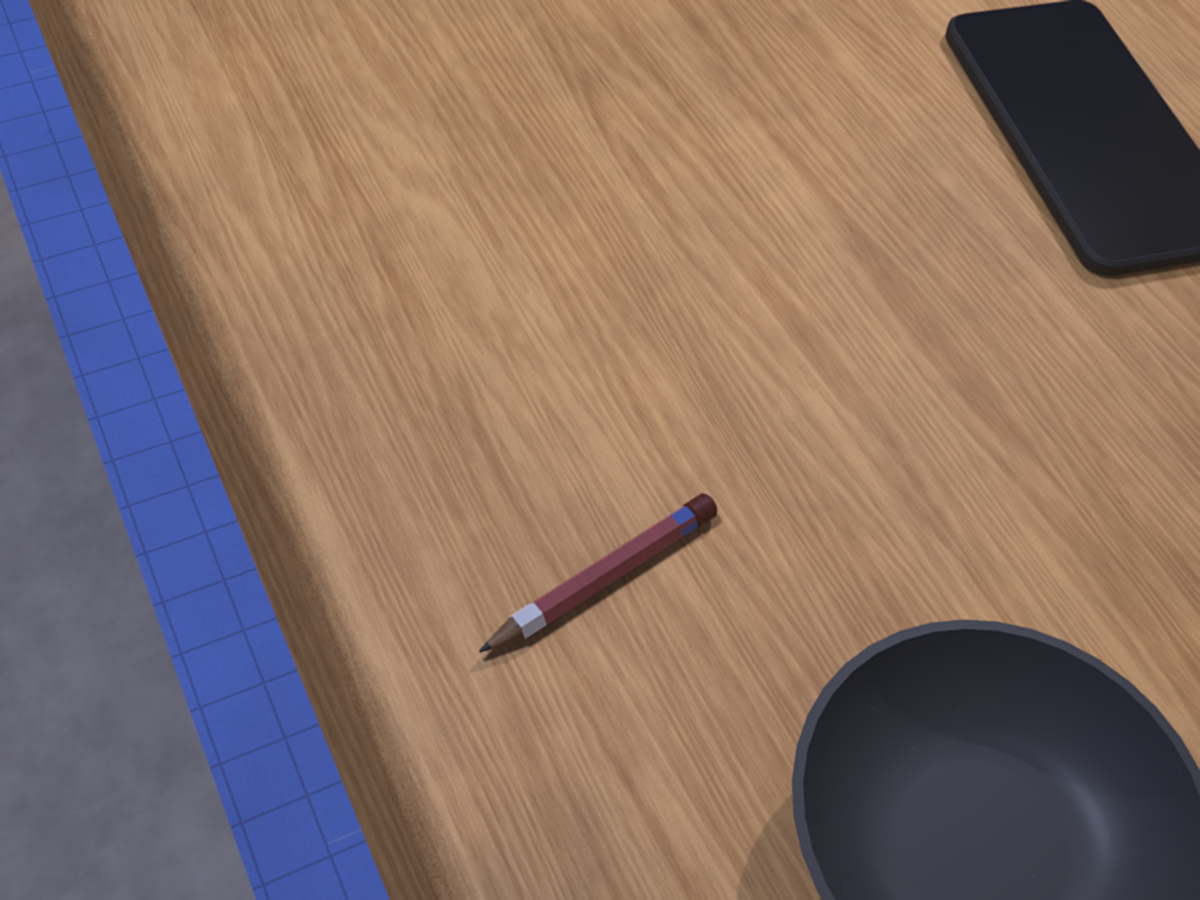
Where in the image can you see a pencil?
(604, 571)

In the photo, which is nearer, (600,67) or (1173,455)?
(1173,455)

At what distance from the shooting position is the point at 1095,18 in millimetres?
598

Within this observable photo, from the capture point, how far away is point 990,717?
0.409 meters

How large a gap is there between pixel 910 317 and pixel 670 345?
88mm

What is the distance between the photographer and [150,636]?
4.533 ft

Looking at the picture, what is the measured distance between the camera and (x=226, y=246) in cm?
50.5

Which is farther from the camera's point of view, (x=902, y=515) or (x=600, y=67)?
(x=600, y=67)

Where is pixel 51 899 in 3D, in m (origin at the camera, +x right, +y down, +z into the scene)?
(-0.476, 0.390, 1.231)

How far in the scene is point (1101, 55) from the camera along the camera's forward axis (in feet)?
1.917

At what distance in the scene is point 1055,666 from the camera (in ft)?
1.322

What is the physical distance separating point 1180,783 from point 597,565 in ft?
0.567

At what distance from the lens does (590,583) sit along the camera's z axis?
1.395ft

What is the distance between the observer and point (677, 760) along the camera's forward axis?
0.403m

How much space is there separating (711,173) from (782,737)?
0.231 metres

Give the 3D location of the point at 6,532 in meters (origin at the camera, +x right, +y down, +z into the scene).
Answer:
(-0.602, 0.084, 1.439)

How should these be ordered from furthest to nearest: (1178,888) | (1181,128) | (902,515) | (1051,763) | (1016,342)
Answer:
(1181,128)
(1016,342)
(902,515)
(1051,763)
(1178,888)

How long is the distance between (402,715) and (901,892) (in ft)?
0.479
